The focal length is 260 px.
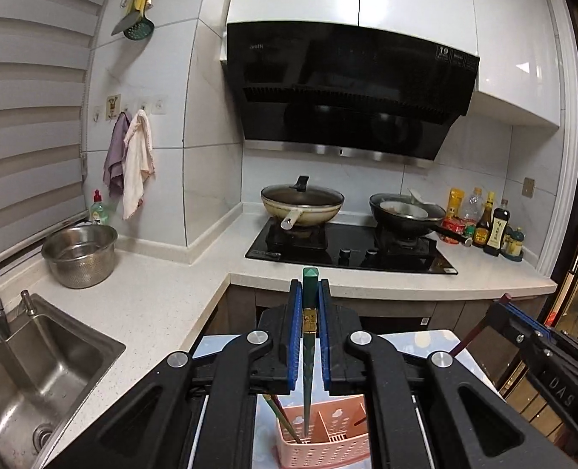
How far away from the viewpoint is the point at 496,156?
3.447 ft

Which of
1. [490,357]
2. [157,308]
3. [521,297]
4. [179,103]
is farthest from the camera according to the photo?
[490,357]

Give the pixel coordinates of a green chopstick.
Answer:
[308, 351]

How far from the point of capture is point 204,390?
0.07m

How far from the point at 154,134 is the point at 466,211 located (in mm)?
1423

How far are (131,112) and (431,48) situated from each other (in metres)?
1.00

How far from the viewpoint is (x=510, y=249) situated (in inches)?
35.96

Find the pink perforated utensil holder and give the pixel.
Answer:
[325,448]

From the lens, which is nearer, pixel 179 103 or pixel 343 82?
pixel 179 103

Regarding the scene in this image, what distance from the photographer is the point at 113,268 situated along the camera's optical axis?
685 millimetres

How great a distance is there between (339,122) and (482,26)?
760 millimetres

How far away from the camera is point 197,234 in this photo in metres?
0.85

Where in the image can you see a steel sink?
(32,372)

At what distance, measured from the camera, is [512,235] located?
911 millimetres

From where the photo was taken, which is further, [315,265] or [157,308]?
[315,265]

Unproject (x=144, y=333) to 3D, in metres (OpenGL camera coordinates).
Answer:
(-0.321, -0.222, -0.485)

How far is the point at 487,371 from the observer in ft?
2.78

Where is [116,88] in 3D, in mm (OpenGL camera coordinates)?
(-587, 466, -626)

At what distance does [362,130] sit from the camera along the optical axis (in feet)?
3.34

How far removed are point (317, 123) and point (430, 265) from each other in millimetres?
728
